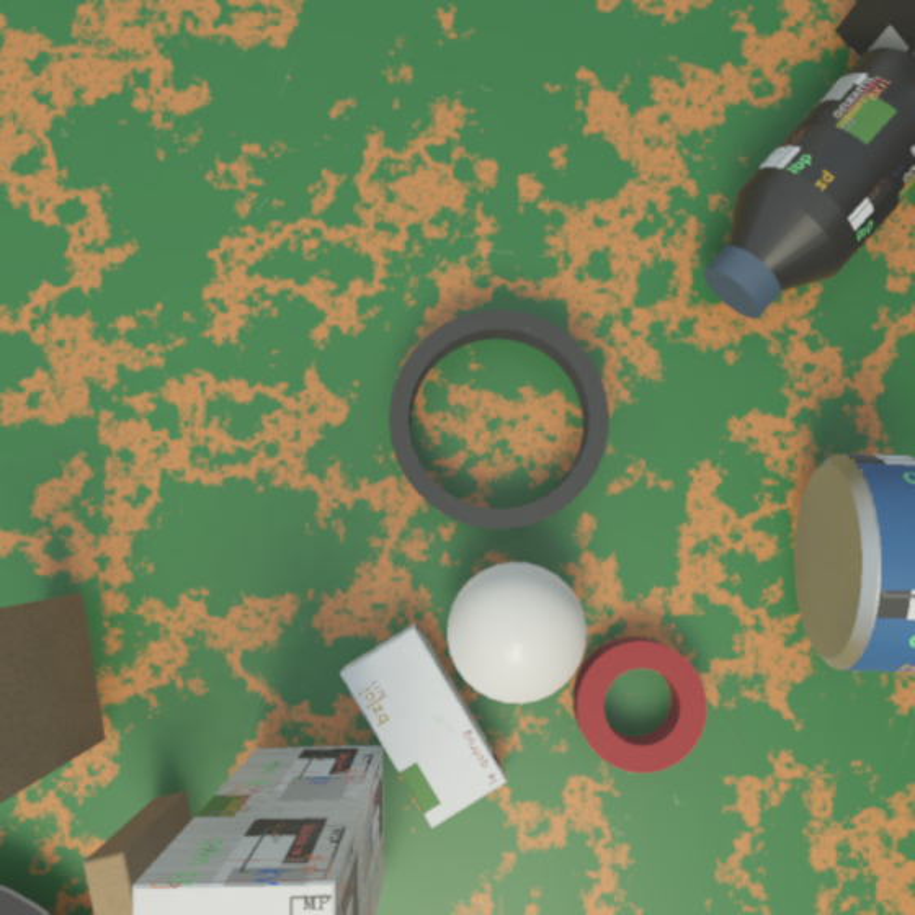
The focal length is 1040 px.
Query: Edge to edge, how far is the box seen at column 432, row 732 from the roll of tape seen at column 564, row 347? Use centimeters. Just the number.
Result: 5
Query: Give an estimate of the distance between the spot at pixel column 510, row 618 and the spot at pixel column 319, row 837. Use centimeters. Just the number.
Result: 12
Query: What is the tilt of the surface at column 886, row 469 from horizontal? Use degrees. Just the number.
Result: 58
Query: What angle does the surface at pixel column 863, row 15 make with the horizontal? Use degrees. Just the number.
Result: 90
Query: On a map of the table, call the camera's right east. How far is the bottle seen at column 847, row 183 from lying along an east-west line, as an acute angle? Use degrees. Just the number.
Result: 48
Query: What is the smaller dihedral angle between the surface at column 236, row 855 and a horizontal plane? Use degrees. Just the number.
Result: 90
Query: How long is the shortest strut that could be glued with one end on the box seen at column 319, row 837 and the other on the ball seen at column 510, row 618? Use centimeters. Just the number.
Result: 5
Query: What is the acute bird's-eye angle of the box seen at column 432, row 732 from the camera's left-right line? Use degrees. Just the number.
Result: 59
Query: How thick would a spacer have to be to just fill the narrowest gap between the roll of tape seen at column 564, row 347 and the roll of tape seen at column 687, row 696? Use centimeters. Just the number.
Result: 6
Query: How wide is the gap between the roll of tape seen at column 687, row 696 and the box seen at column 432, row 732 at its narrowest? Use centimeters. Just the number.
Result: 4
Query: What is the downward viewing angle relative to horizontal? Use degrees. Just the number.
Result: 86
